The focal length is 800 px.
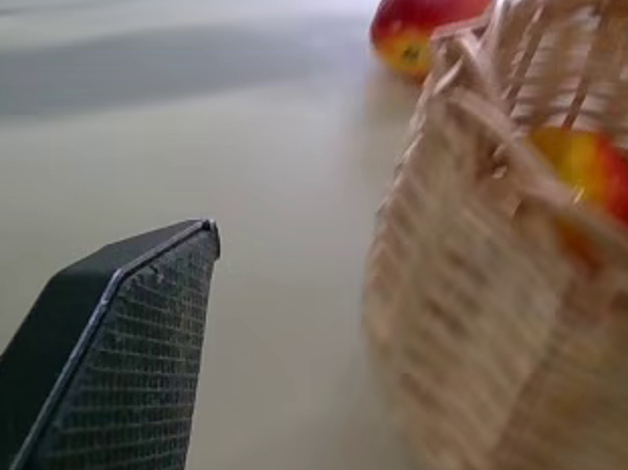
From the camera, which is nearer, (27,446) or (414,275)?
(27,446)

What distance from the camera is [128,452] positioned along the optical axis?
75 mm

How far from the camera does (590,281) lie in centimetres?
15.9

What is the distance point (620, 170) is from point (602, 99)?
0.124 ft

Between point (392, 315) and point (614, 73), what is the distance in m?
0.14

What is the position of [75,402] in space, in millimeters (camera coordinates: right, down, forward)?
(-19, 13, 66)

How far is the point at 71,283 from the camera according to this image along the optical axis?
0.251 feet

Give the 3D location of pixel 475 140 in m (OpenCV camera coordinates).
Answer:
(0.038, -0.023, 0.185)

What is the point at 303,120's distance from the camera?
382 millimetres

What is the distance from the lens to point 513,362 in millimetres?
186

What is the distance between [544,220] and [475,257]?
26mm

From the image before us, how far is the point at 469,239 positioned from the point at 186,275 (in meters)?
0.11

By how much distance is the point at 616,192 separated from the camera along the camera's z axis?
10.49 inches

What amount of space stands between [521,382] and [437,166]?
0.188 ft

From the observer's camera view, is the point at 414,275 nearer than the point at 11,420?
No

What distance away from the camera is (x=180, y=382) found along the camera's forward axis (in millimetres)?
91

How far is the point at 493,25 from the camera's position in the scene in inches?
9.31

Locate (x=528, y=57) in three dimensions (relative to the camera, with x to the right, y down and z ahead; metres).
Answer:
(0.076, -0.063, 0.274)

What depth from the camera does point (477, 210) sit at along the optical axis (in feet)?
0.59

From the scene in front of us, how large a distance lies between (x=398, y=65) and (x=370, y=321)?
181 mm
